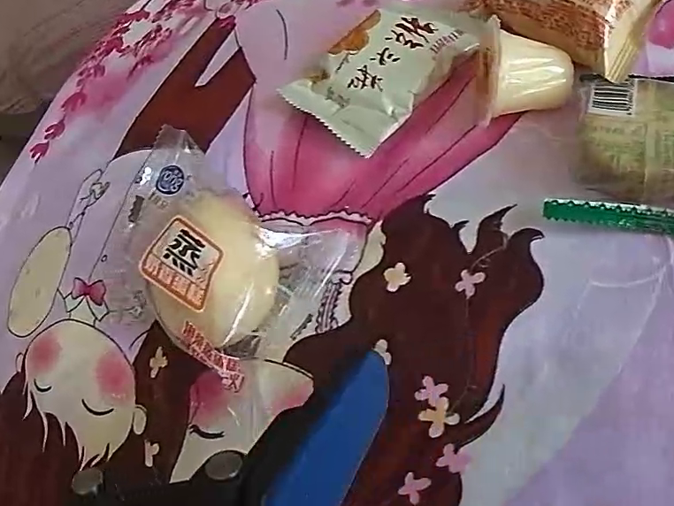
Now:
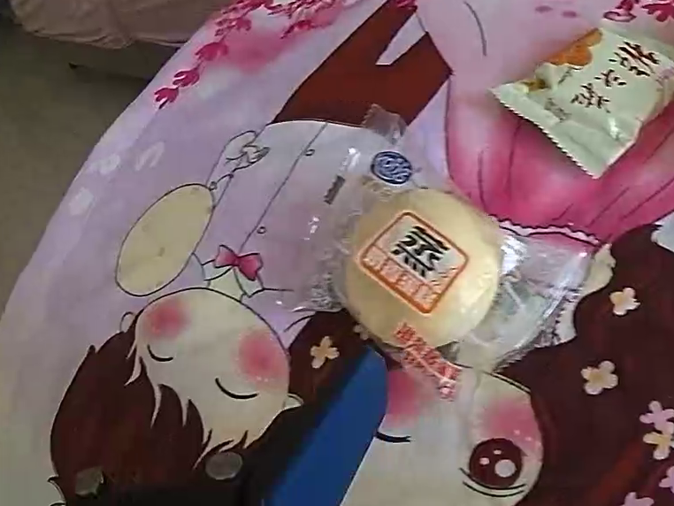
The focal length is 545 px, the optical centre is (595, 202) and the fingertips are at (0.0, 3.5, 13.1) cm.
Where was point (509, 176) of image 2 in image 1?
[295, 170]
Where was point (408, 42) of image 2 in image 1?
[223, 59]
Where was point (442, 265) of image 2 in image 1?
[202, 262]
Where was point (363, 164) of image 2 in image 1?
[152, 181]
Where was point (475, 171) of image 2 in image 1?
[267, 170]
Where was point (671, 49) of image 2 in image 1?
[455, 16]
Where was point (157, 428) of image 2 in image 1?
[47, 452]
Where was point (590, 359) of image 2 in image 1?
[366, 339]
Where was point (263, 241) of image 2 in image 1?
[105, 267]
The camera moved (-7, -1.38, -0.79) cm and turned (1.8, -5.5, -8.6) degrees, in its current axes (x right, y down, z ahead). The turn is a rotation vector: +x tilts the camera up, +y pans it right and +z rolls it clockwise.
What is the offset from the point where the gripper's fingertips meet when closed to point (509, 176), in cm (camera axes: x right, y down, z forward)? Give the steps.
Same point in image 1: (295, 170)
Lens distortion: too large to triangulate
Depth by eye ≈ 23.3 cm
Right of the camera = (x - centre x) · depth / focal length = (509 - 595) · 23.3 / 545 = -3.7 cm
Down from the camera = (y - centre y) · depth / focal length = (176 - 202) · 23.3 / 545 = -1.1 cm
Offset = (right, down, depth) - fingertips = (-3.7, -1.1, 23.3) - (0.0, 3.5, 13.1) = (-3.7, -4.6, 10.2) cm
Would closing now pinch that exact spot? no
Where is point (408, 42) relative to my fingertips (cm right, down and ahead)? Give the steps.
Same point in image 1: (223, 59)
Lens distortion: too large to triangulate
Depth by eye ≈ 28.2 cm
Right of the camera ≈ -10.5 cm
Down from the camera ≈ -9.0 cm
Offset = (right, down, depth) - fingertips = (-10.5, -9.0, 28.2) - (0.0, 3.5, 13.1) = (-10.5, -12.5, 15.1) cm
Would closing now pinch that exact spot? no
